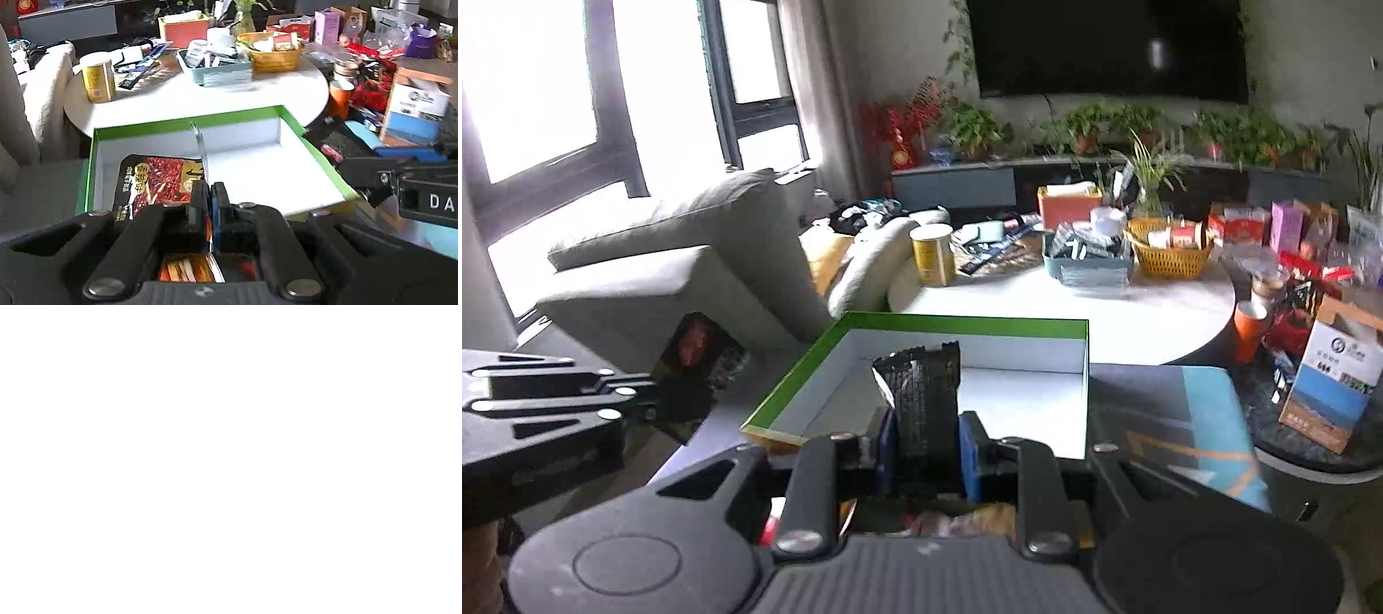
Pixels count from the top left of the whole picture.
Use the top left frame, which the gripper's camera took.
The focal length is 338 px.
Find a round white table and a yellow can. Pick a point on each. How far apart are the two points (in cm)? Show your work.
Round white table: at (249, 89), depth ≈ 90.6 cm
Yellow can: at (98, 82), depth ≈ 84.2 cm
Offset across the image ≈ 39.5 cm
Depth offset = 90.6 - 84.2 = 6.4 cm
Total distance = √(offset across the image² + depth offset²) = √(39.5² + 6.4²) = 40.0 cm
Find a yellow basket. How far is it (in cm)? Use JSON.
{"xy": [274, 55], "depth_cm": 96.5}
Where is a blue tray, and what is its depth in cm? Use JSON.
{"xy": [218, 73], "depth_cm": 88.7}
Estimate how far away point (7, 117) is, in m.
0.495
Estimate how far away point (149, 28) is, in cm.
230.2
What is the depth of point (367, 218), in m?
0.372
